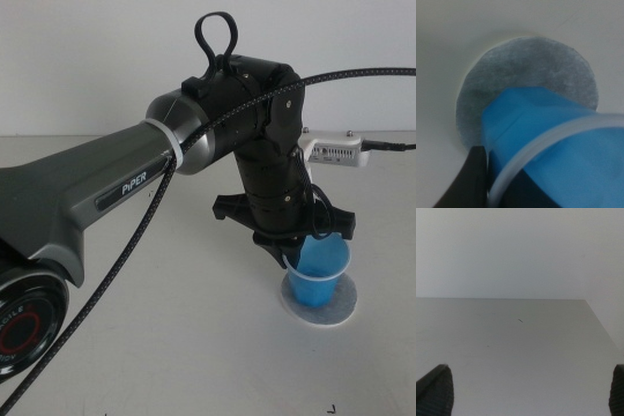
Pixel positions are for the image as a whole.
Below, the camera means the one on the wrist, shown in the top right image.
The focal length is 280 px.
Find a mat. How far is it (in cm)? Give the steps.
Pixel: (533, 63)
Edge pixels: (456, 104), (588, 64)
Size in pixels = √((588 − 456)² + (104 − 64)²) = 138 px
Physical size ≈ 8.7 cm
Distance = focal length × physical size / size in pixels = 280 × 8.7 / 138 = 17.7 cm
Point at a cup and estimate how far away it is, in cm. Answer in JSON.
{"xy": [556, 124], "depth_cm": 18.9}
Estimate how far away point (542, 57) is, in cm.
17.2
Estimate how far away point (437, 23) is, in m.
0.164
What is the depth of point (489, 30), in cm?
16.9
